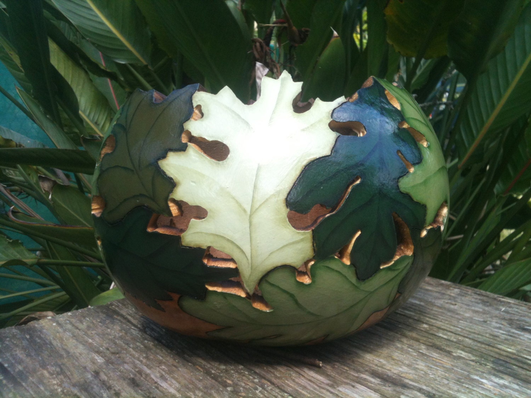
Based on this photo, what's the distance between the painted gourd at pixel (270,210) and the blue-green leaf carving at pixel (369,189) (cm)? No need to be exact. Tell me briefly.
Answer: roughly 7cm
Would the blue-green leaf carving at pixel (369,189) make it through a 4.5cm-wide passage?
Answer: No
depth from camera for the white maple leaf carving at pixel (251,175)
Answer in cm. No need to be exact. Tell me briefly.
Answer: Close to 48cm.
Quick check: width of the painted gourd at pixel (270,210) (cm)? No need to be exact. Tell me briefly.
Answer: That'd be about 24cm.
What distance separates the olive green leaf carving at pixel (301,303) from the camera (cm)? No need to be exact. Tell me briefly.
Answer: Roughly 50cm.
